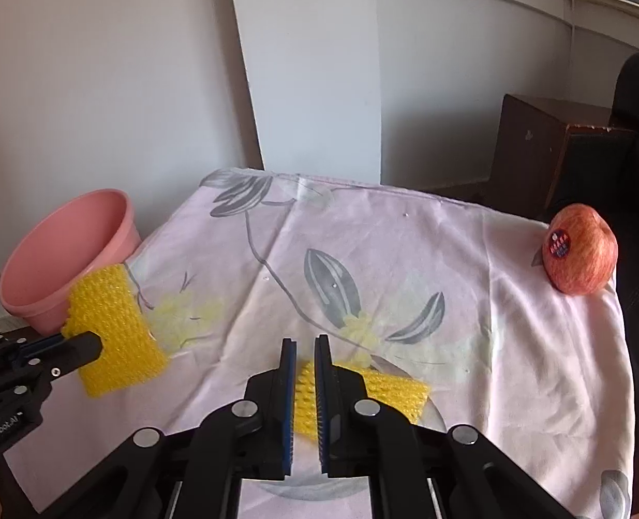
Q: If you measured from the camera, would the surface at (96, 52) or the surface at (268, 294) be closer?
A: The surface at (268, 294) sits closer.
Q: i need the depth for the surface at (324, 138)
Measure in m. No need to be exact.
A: The camera is 0.65m from the surface at (324, 138).
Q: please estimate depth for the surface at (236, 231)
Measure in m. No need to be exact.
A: 0.33m, roughly.
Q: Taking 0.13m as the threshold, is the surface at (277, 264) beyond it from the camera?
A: Yes.
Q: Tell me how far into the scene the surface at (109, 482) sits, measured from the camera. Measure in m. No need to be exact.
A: The depth is 0.05m.
